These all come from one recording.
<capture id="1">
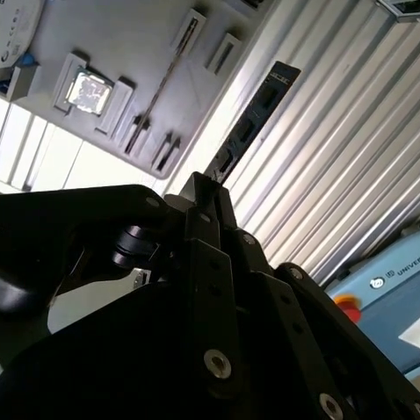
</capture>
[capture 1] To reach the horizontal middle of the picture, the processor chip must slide right.
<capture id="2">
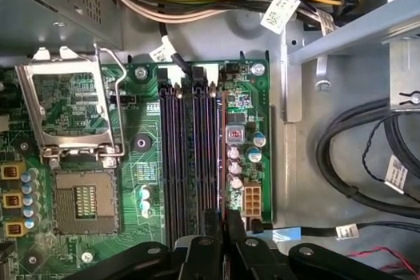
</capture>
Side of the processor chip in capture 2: left.
